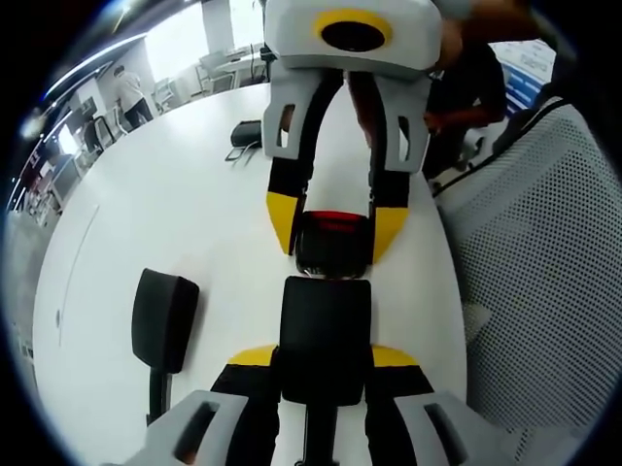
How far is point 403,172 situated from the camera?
0.361 feet

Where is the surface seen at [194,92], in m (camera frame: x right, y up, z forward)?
(-2.483, 3.051, 2.611)

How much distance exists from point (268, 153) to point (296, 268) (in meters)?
0.082

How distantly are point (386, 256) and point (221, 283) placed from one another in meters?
0.129

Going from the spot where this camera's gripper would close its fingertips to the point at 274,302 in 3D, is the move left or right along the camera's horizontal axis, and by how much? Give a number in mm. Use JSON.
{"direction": "left", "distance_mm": 36}

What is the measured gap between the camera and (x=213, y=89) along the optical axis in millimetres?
1331

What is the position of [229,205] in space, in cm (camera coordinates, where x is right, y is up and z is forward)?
(-8.8, 4.1, 18.2)

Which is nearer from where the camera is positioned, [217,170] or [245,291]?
[245,291]

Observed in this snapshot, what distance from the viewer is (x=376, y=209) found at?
0.121m

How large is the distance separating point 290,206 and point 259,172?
105mm

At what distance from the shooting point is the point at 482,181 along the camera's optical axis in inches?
5.42

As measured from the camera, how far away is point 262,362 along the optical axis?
82 millimetres

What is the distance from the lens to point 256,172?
20.5 cm

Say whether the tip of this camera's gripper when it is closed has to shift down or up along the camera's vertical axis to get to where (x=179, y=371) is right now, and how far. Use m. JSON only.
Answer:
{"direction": "down", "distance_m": 0.033}

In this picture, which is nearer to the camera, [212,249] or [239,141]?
[212,249]

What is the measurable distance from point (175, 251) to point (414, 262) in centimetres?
21.0

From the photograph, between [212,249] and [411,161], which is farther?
[212,249]

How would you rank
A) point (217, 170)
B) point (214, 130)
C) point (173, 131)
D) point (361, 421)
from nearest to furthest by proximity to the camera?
1. point (361, 421)
2. point (217, 170)
3. point (214, 130)
4. point (173, 131)

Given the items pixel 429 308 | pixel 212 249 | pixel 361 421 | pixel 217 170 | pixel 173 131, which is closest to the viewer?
pixel 361 421

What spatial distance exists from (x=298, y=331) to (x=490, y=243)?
0.168 metres

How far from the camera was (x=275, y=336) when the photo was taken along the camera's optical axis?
0.126 metres

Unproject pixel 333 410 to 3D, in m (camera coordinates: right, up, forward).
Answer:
(0.007, -0.088, 0.086)

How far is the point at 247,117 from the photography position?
0.285 meters

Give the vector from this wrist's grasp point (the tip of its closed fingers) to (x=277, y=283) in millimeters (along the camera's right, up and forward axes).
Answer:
(-35, 32, 28)

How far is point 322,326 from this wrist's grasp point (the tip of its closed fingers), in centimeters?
2.4

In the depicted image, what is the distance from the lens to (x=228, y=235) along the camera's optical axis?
6.50 inches

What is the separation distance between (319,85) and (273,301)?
142 mm
